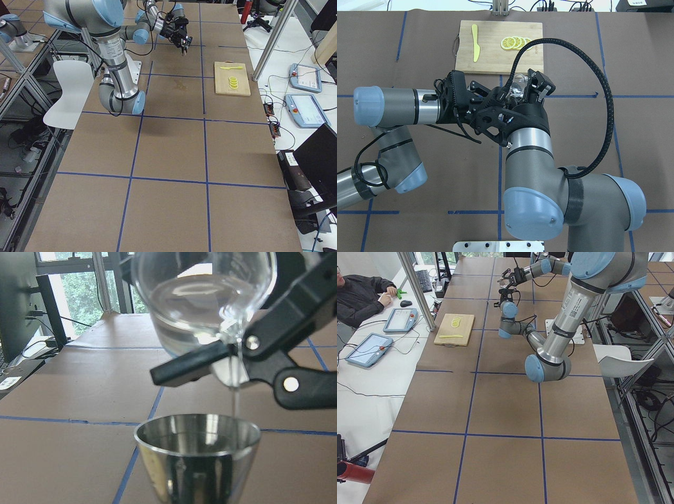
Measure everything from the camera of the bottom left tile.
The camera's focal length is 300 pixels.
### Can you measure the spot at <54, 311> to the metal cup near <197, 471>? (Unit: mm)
Best guess: 1049 millimeters.

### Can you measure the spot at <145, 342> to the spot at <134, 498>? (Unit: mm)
Best guess: 644 millimeters.

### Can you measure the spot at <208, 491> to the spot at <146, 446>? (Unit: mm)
Best guess: 45 millimeters.

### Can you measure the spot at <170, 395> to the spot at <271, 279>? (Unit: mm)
Best guess: 595 millimeters.

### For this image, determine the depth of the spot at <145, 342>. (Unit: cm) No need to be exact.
I'd say 102 centimeters.

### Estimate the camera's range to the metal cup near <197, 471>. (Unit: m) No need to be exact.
The metal cup near <197, 471> sits about 0.17 meters away.

